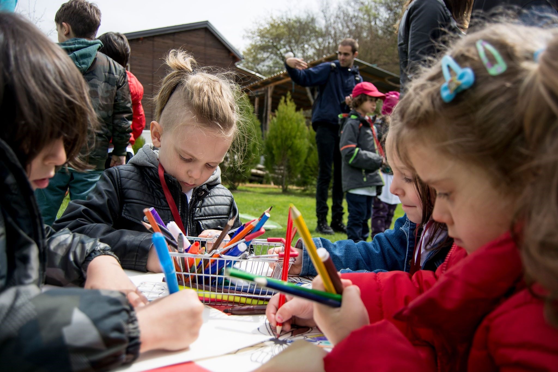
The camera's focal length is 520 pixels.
camera range to the surface at 298,310: 73 centimetres
3D dist the green colored pencil at pixel 281,282 to the red colored pencil at pixel 285,264: 25 centimetres
foreground pick, the green colored pencil at pixel 281,282 vs the red colored pencil at pixel 285,264: the green colored pencil
estimated depth of the wire basket: 82 centimetres
the red jacket sleeve at pixel 397,289 z distance from camera: 77 centimetres
depth at the surface at 498,63: 58 centimetres
the yellow colored pencil at pixel 312,248 z distance from camera: 56 centimetres
3D distance between the yellow colored pencil at pixel 312,248 and the red jacket sleeve at pixel 397,289: 26 centimetres
